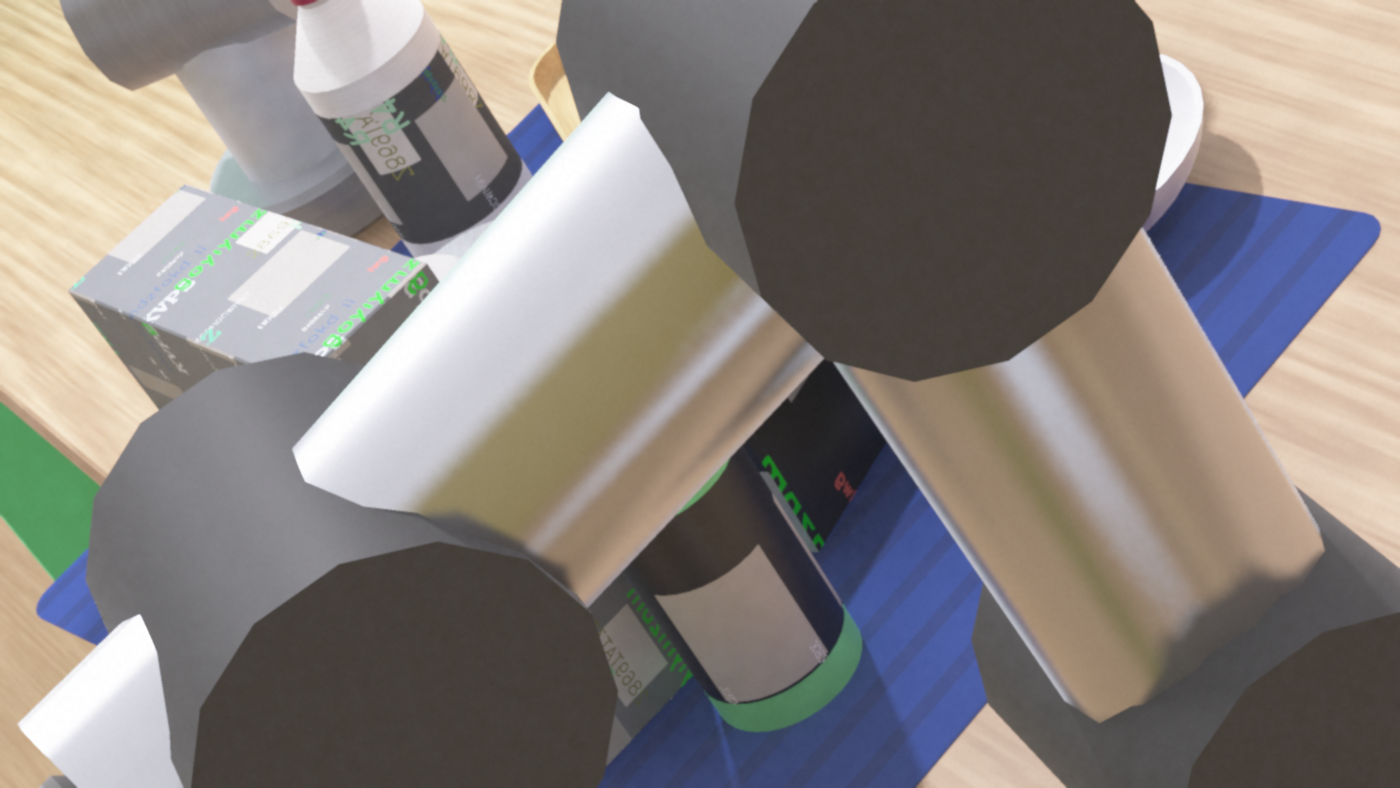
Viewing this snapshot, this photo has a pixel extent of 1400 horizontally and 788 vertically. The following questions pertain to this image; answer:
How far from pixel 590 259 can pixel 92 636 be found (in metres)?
0.752

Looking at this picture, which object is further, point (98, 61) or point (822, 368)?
point (98, 61)

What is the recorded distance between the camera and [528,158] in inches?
61.07

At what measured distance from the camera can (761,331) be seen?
719 mm

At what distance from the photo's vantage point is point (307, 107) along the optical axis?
5.128ft

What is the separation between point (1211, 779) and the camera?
0.784 m

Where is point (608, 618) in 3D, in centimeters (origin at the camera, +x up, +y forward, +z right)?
(-8.1, 116.2, -3.3)

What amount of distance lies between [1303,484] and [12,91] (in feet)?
3.415

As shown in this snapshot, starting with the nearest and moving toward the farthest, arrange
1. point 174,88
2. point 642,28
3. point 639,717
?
point 642,28 → point 639,717 → point 174,88

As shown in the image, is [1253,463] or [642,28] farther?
[1253,463]

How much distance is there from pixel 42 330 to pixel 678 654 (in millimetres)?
597

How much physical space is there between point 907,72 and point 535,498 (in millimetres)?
135

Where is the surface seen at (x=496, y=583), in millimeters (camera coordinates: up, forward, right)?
(-43, 734, -46)

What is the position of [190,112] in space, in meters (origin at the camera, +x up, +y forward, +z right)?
(0.156, 1.777, -0.282)

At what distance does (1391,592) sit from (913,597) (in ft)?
1.247

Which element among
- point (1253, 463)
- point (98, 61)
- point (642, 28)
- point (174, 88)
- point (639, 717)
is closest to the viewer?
point (642, 28)

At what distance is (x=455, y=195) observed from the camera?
1485mm

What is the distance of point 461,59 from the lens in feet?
5.468

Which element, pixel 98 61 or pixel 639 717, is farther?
pixel 98 61

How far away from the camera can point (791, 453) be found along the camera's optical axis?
3.929ft

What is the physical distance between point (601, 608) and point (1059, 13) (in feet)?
1.692

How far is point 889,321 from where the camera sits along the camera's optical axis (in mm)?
696

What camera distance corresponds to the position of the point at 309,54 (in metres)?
1.455
